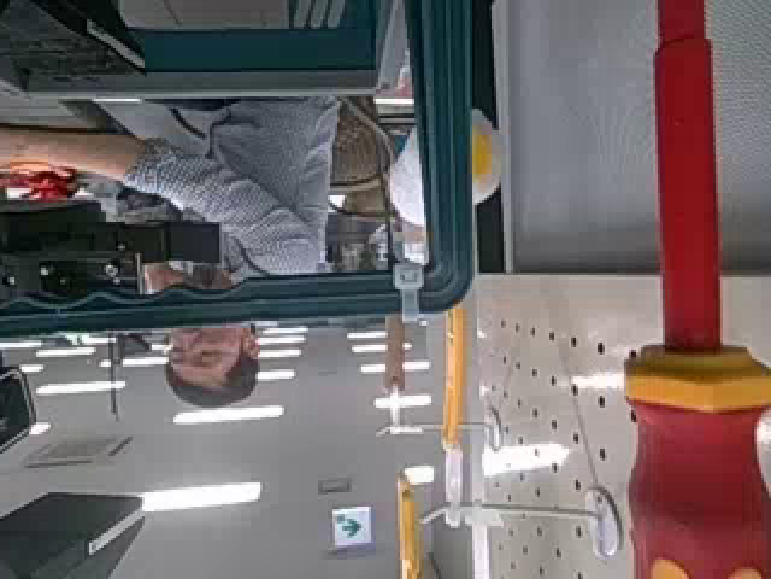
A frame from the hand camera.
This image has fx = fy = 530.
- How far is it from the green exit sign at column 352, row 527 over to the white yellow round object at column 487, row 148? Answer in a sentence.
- The estimated distance from the white yellow round object at column 487, row 148 to the green exit sign at column 352, row 527 is 324.7 centimetres.
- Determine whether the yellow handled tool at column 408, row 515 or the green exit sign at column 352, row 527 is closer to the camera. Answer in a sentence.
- Of the yellow handled tool at column 408, row 515 and the green exit sign at column 352, row 527, nearest the camera position is the yellow handled tool.
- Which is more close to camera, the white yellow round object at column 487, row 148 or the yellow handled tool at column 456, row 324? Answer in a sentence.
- From the camera's viewpoint, the closer of the white yellow round object at column 487, row 148 and the yellow handled tool at column 456, row 324 is the white yellow round object.
